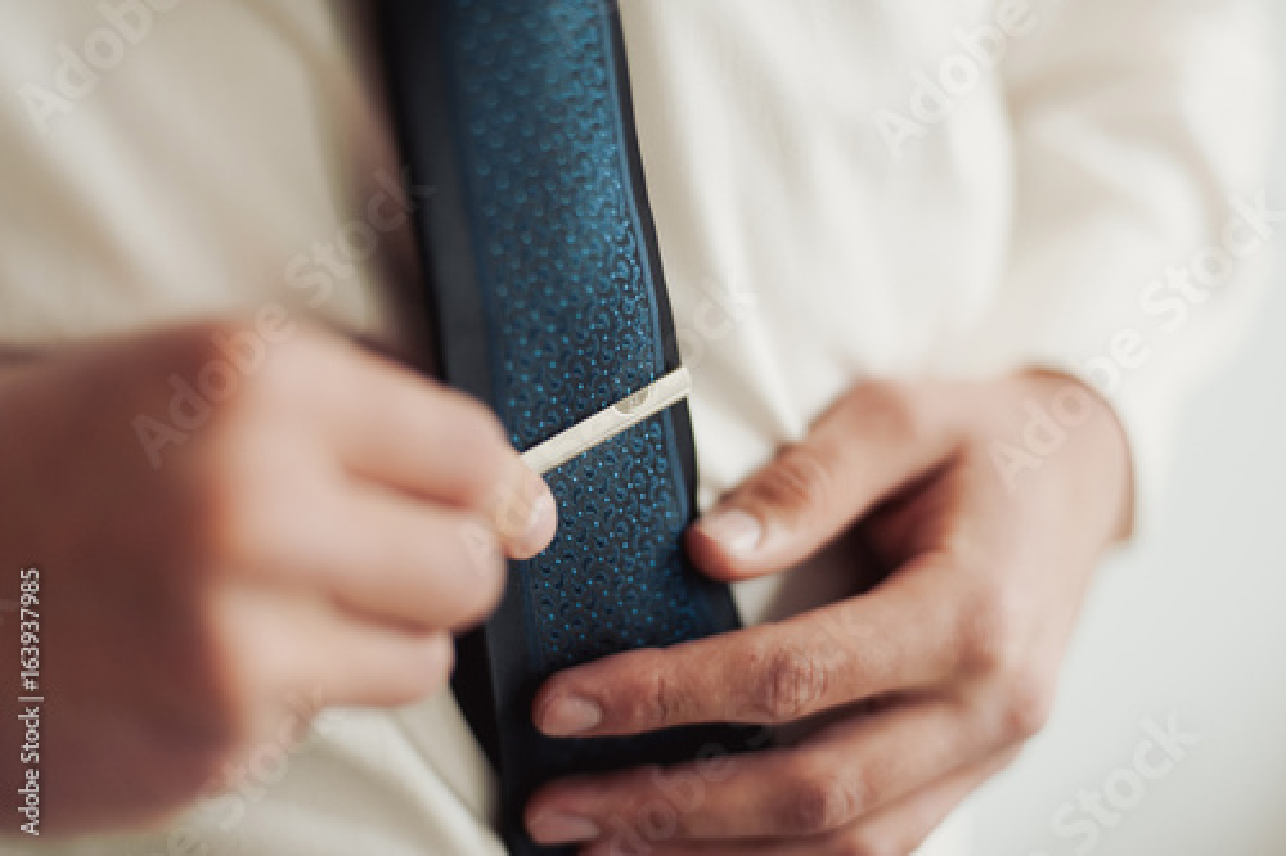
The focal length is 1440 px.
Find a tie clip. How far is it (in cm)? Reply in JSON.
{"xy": [610, 422], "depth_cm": 31.4}
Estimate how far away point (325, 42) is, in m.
0.278
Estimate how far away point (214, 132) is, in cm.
28.0
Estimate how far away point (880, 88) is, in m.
0.380
